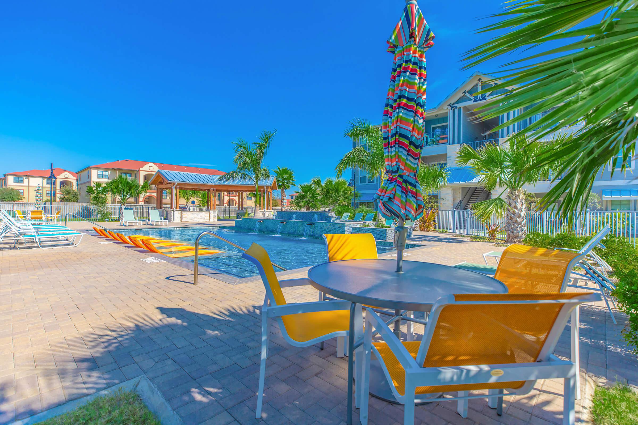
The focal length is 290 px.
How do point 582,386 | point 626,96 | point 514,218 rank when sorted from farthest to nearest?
1. point 514,218
2. point 582,386
3. point 626,96

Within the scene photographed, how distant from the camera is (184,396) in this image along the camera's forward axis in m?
2.08

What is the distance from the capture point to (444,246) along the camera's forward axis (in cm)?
1071

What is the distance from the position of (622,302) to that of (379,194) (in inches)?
98.5

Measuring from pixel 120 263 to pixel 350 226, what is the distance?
8461 millimetres

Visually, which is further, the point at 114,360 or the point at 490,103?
the point at 114,360

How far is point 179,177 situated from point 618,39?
2697 centimetres

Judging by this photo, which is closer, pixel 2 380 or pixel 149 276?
pixel 2 380

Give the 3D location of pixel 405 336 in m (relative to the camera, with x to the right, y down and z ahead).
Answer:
(0.92, 1.33, 3.11)

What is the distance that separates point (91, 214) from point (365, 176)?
24579 millimetres

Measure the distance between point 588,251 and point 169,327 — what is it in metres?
4.17

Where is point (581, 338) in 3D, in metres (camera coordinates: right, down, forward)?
(2.79, 1.34, 3.09)

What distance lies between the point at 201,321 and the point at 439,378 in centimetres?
292

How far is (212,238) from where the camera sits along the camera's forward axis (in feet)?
43.1

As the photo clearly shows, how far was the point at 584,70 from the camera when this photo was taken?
117 cm

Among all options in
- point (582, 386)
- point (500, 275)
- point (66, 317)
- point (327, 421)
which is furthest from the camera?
point (66, 317)

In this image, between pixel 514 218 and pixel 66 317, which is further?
pixel 514 218

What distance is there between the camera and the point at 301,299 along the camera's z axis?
4.25 metres

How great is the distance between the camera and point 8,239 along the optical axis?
10773 mm

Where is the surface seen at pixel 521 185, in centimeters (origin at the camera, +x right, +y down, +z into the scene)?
(608, -82, 870)

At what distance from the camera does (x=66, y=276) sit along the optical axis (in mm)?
5434

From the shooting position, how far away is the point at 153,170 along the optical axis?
55250 millimetres

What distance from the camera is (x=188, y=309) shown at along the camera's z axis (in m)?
3.83
